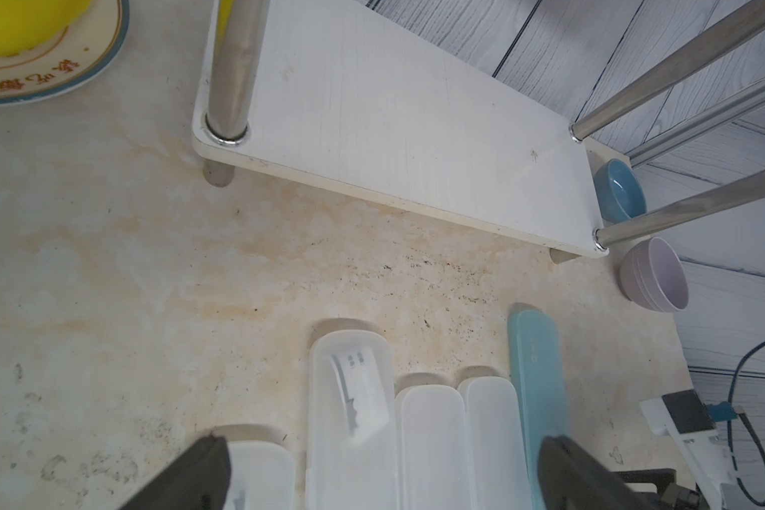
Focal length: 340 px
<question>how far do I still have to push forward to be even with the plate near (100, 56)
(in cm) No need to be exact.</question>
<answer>About 22 centimetres, forward only.</answer>
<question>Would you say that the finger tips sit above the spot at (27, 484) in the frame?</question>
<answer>Yes.</answer>
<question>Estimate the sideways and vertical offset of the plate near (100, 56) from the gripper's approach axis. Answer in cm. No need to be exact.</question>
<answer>Move the gripper 20 centimetres to the left and 10 centimetres up.</answer>
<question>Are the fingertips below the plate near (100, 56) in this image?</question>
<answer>Yes.</answer>
